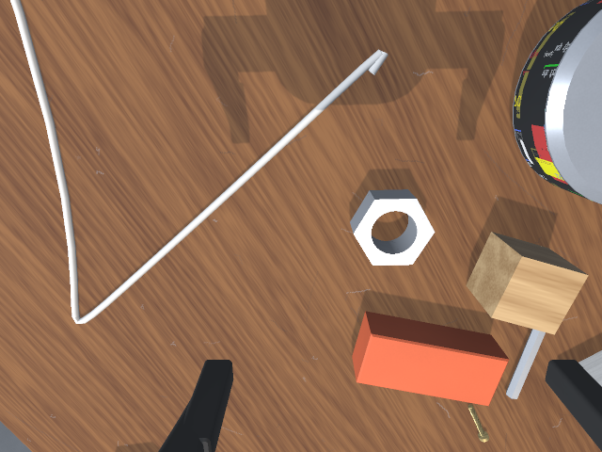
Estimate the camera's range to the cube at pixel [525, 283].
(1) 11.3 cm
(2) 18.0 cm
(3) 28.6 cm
(2) 18.0 cm
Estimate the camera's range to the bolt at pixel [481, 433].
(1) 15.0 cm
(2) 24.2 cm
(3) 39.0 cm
(2) 24.2 cm
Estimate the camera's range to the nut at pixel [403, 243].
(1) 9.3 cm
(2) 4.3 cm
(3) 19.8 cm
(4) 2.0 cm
(3) 19.8 cm
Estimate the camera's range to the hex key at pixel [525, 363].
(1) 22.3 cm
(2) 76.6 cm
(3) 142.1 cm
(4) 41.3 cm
(1) 22.3 cm
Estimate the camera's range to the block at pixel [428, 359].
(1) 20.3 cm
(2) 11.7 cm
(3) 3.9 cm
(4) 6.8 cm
(1) 20.3 cm
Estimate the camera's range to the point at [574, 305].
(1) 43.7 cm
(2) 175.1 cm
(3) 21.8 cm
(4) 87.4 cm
(3) 21.8 cm
